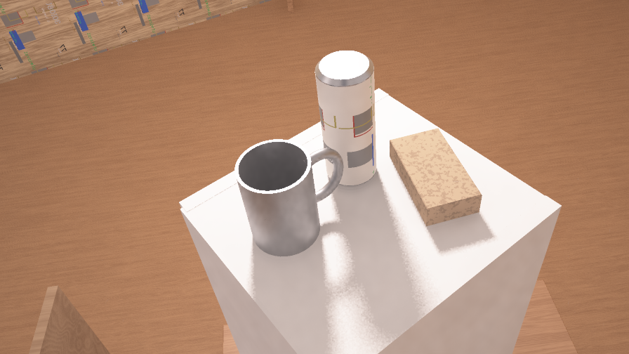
Prompt: checking depth order, the surface at (250, 133) or the can at (348, 113) nearer the camera?
Response: can at (348, 113)

Prompt: checking depth order, the surface at (404, 100) or the surface at (330, 310) nearer the camera?
Response: surface at (330, 310)

Prompt: checking depth order, the surface at (472, 141) or the box at (434, 177) nearer the camera?
Response: box at (434, 177)

Prompt: checking depth order, the mug at (290, 206) or the surface at (526, 175) nearer the camera?
Response: mug at (290, 206)

Prompt: How far is the box at (434, 177) away from the surface at (526, 175)? Use m. Number only.
Response: 1.844

Prompt: i need the depth for the surface at (399, 175)
Use m. Number only.
Response: 0.574

Prompt: How far into the scene is the surface at (437, 244), counting from the camera? Use m. Number only.
Response: 0.509

Prompt: Let me check the distance from the can at (348, 113) to the mug at (290, 206). Use m. Number only.
Response: 0.101

